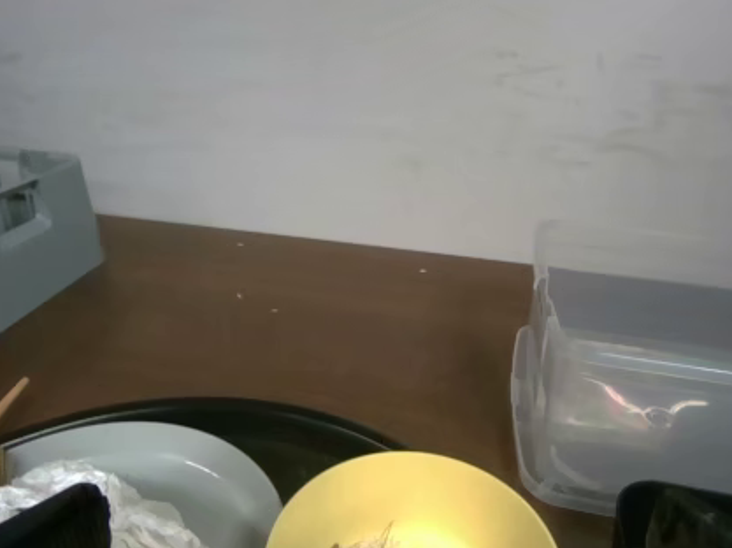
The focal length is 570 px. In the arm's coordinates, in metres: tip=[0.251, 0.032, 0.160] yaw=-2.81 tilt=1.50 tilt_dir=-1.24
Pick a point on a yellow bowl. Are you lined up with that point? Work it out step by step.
Yellow bowl: pixel (464, 522)
Spot straight below the gripper: below the picture
Error right in the picture ≈ 0.048 m
Error up in the picture ≈ 0.120 m
Picture right, in the arm's axes = (cos(yaw), sin(yaw)) = (cos(-2.81), sin(-2.81)) = (-0.946, -0.326)
Picture up, in the arm's axes = (-sin(yaw), cos(yaw)) = (0.326, -0.946)
Move = error right × picture right + error up × picture up = 0.048 × (-0.946, -0.326) + 0.120 × (0.326, -0.946) = (-0.006, -0.129) m
New position = tip + move = (0.251, 0.032) + (-0.006, -0.129) = (0.245, -0.097) m
Length of the move = √((-0.006)² + (-0.129)²) = 0.129 m
Lined up (within 0.02 m)? 0.129 ≥ 0.02, so no
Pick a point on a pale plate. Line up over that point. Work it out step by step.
Pale plate: pixel (183, 468)
Spot straight below the gripper: below the picture
Error right in the picture ≈ -0.101 m
Error up in the picture ≈ 0.169 m
Picture right, in the arm's axes = (cos(yaw), sin(yaw)) = (cos(-2.81), sin(-2.81)) = (-0.946, -0.326)
Picture up, in the arm's axes = (-sin(yaw), cos(yaw)) = (0.326, -0.946)
Move = error right × picture right + error up × picture up = -0.101 × (-0.946, -0.326) + 0.169 × (0.326, -0.946) = (0.151, -0.127) m
New position = tip + move = (0.251, 0.032) + (0.151, -0.127) = (0.402, -0.095) m
Length of the move = √(0.151² + (-0.127)²) = 0.197 m
Lined up to begin with (within 0.02 m)? 0.197 ≥ 0.02, so no
